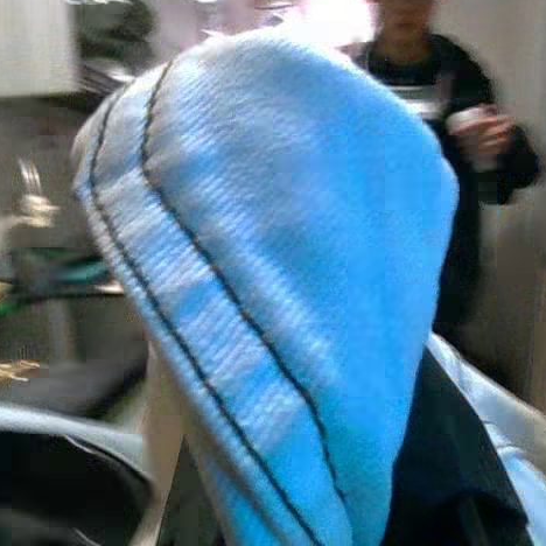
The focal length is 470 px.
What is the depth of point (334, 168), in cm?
6.3
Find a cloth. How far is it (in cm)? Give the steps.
Location: (268, 208)
Endpoints: (203, 44), (391, 475)
Span in the image = √((391 - 203)² + (475 - 44)²) = 470 px
Actual span ≈ 6.4 cm
Depth = focal length × actual span / span in the image = 470 × 6.4 / 470 = 6.4 cm
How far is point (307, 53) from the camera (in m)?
0.06
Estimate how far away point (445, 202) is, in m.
0.07
